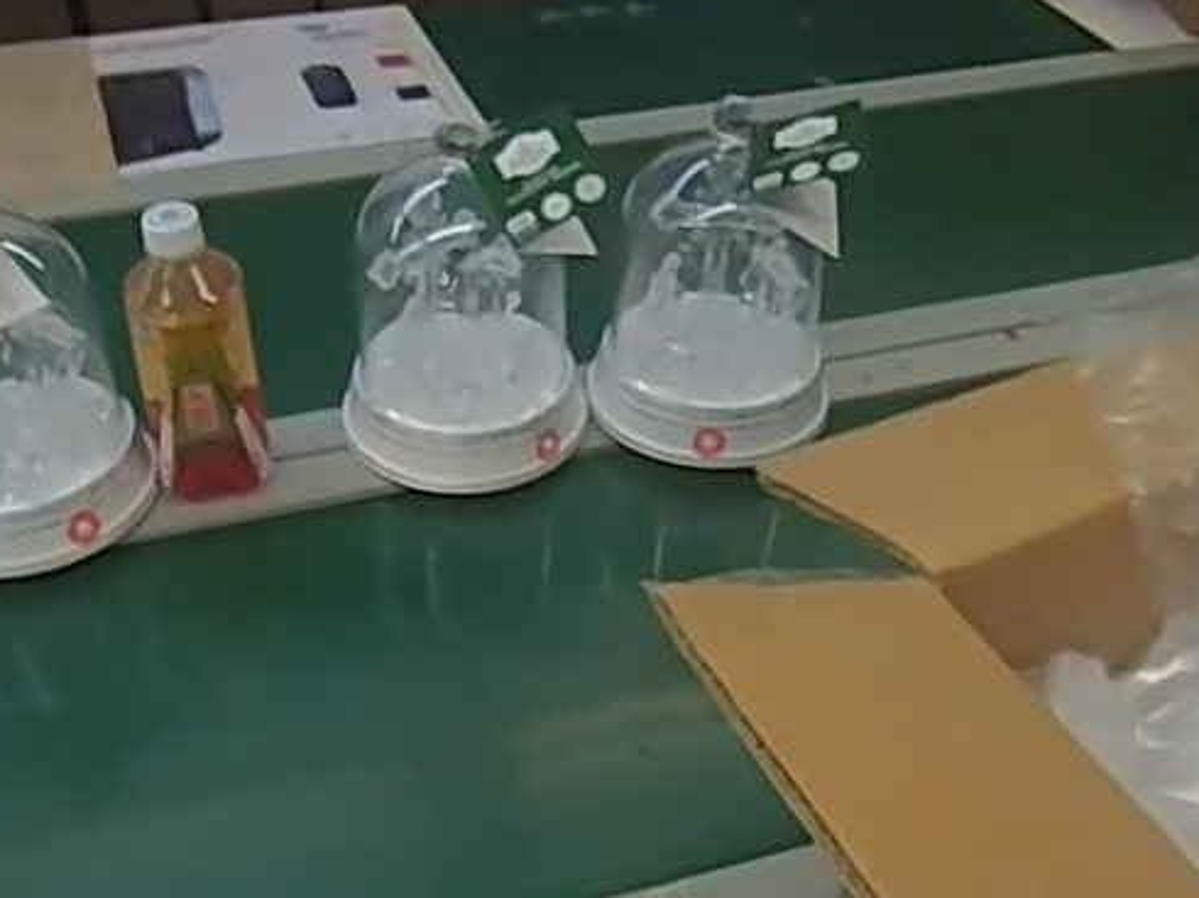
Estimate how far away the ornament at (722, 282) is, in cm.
84.7
